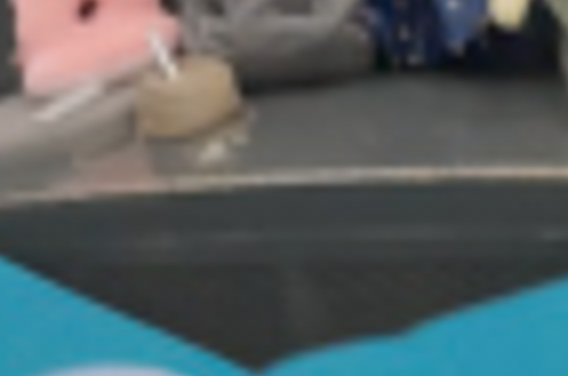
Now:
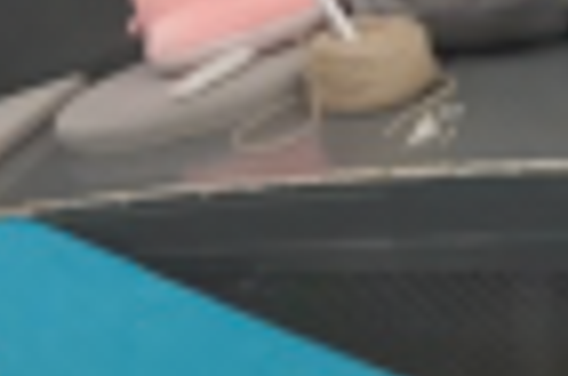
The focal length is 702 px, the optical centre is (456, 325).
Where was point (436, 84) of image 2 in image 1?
[236, 114]
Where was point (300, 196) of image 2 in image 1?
[110, 202]
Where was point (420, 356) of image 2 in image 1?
[202, 332]
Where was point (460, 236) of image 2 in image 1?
[225, 233]
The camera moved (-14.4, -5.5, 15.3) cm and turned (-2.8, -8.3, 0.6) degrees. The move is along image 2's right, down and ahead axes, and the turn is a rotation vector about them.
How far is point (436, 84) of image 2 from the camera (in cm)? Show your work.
Match in image 1: (236, 114)
Lens distortion: too large to triangulate
Depth by eye ≈ 76.2 cm
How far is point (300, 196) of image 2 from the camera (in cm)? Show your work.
Match in image 1: (110, 202)
Lens distortion: too large to triangulate
Depth by eye ≈ 58.4 cm
